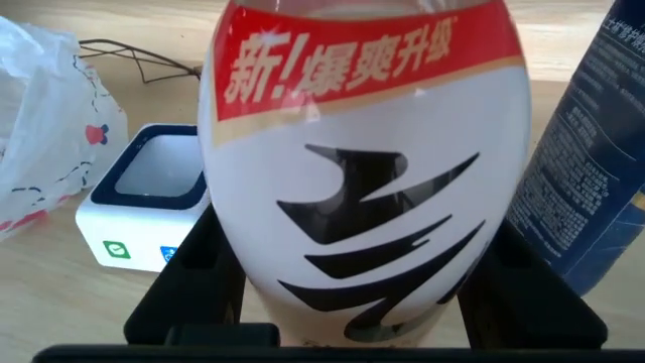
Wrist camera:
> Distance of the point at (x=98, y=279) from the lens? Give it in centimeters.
~25.3 cm
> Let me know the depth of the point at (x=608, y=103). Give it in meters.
~0.139 m
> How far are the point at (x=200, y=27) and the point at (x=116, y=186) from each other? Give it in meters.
~0.433 m
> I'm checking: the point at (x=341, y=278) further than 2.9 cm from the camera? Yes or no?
Yes
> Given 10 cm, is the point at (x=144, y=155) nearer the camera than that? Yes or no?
No
